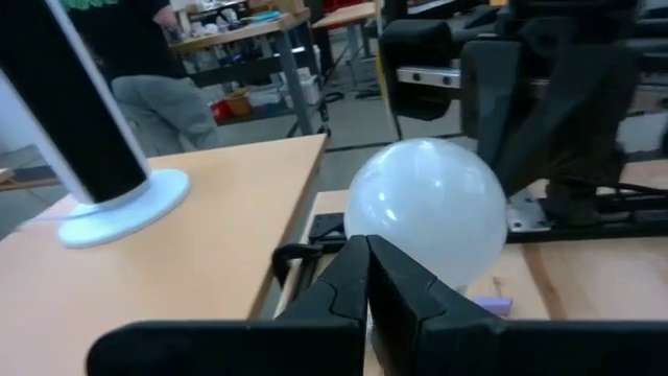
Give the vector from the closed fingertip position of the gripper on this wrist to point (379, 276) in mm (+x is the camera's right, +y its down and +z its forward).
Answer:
(1, 2, -24)

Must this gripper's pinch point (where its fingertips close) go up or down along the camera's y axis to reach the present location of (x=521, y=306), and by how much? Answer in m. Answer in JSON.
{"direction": "down", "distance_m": 0.113}

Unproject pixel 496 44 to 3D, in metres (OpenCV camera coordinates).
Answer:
(0.076, -0.070, 0.160)

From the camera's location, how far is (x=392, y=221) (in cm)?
11.6

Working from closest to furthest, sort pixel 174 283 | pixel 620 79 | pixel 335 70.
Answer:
1. pixel 620 79
2. pixel 174 283
3. pixel 335 70

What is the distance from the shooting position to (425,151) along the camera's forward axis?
0.126 metres

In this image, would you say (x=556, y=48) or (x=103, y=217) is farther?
(x=103, y=217)

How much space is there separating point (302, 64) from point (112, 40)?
47.90 inches

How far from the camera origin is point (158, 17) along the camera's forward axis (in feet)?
5.577

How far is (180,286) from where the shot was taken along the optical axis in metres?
0.524

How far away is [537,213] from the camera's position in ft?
1.556

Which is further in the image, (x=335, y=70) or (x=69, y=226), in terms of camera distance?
(x=335, y=70)

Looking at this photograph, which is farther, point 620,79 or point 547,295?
point 547,295

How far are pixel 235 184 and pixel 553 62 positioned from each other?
2.346ft

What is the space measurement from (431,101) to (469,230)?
5.40 inches

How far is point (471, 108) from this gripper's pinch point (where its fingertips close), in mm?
117

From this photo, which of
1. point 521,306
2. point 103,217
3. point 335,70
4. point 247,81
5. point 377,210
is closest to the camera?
point 377,210

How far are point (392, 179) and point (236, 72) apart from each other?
2762 millimetres

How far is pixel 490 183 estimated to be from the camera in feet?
0.395

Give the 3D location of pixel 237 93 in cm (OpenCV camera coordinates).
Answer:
(-75.3, -73.8, 255.0)

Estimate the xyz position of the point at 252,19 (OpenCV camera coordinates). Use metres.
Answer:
(-0.507, -1.026, 2.007)

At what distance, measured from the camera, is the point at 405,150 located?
5.06 inches

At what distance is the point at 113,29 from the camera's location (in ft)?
5.334

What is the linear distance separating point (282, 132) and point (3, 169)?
70.46 inches

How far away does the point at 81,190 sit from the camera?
69.3cm

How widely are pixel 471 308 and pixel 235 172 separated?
833mm

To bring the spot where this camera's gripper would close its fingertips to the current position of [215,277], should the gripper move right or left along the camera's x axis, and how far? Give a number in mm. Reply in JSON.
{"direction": "left", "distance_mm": 199}
